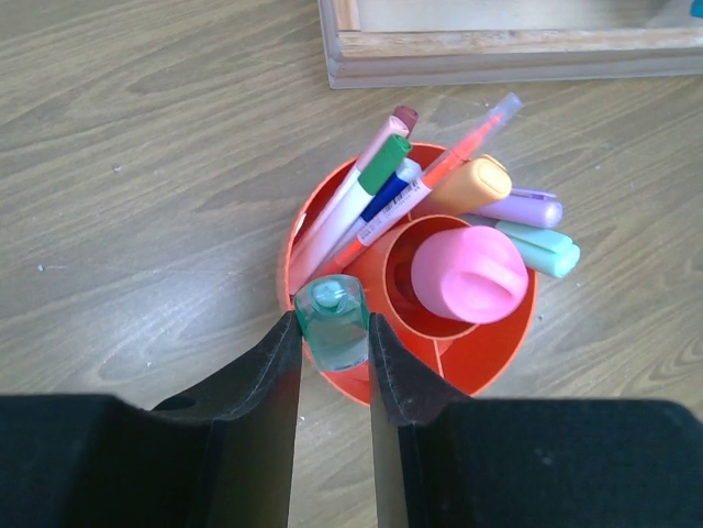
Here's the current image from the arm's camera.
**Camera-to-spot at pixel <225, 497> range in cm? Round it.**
Approximately 6 centimetres.

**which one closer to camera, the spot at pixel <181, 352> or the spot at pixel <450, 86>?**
Looks like the spot at pixel <181, 352>.

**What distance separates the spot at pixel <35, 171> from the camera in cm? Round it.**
Roughly 28 centimetres from the viewpoint.

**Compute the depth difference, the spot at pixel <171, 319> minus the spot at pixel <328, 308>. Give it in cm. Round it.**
The spot at pixel <171, 319> is farther by 16 centimetres.

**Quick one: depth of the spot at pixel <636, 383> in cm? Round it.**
That's 37 centimetres.

